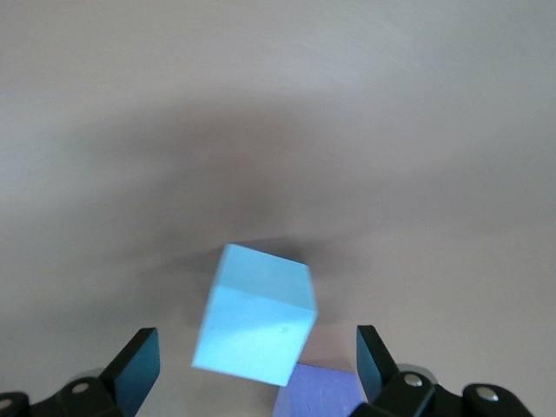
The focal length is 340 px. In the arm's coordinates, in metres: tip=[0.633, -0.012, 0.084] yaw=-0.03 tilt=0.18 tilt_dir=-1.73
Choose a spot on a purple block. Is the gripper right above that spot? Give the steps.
Purple block: pixel (317, 391)
Where the gripper would land: (264, 277)
Error right in the picture ≈ 0.038 m
Error up in the picture ≈ -0.106 m
Picture right, in the arm's axes = (cos(yaw), sin(yaw)) = (cos(-0.03), sin(-0.03)) = (1.000, -0.030)
Picture up, in the arm's axes = (-sin(yaw), cos(yaw)) = (0.030, 1.000)
Move = error right * picture right + error up * picture up = 0.038 * (1.000, -0.030) + (-0.106) * (0.030, 1.000) = (0.035, -0.107) m
Goal = tip + move = (0.633, -0.012) + (0.035, -0.107) = (0.668, -0.119) m
Length of the move = sqrt(0.035^2 + (-0.107)^2) = 0.113 m
Lined up (within 0.02 m)? 0.113 >= 0.02, so no
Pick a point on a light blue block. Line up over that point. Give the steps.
Light blue block: pixel (259, 319)
Where the gripper would land: (264, 277)
Error right in the picture ≈ -0.003 m
Error up in the picture ≈ -0.021 m
Picture right, in the arm's axes = (cos(yaw), sin(yaw)) = (cos(-0.03), sin(-0.03)) = (1.000, -0.030)
Picture up, in the arm's axes = (-sin(yaw), cos(yaw)) = (0.030, 1.000)
Move = error right * picture right + error up * picture up = -0.003 * (1.000, -0.030) + (-0.021) * (0.030, 1.000) = (-0.004, -0.021) m
Goal = tip + move = (0.633, -0.012) + (-0.004, -0.021) = (0.629, -0.033) m
Length of the move = sqrt((-0.004)^2 + (-0.021)^2) = 0.021 m
Lined up already (within 0.02 m)? 0.021 >= 0.02, so no
